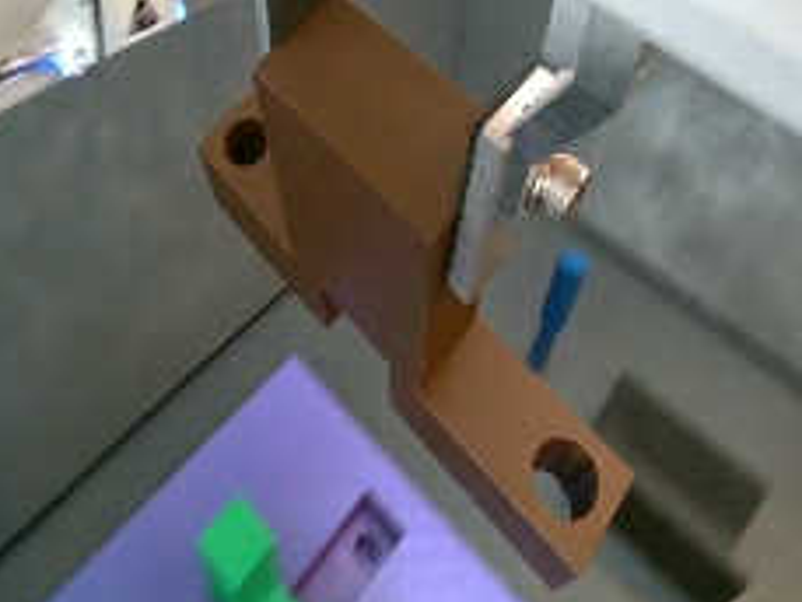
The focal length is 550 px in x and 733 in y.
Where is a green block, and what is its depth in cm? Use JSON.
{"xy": [236, 551], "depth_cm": 29.2}
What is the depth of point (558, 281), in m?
0.446
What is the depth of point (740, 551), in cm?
42.4
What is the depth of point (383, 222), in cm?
14.3
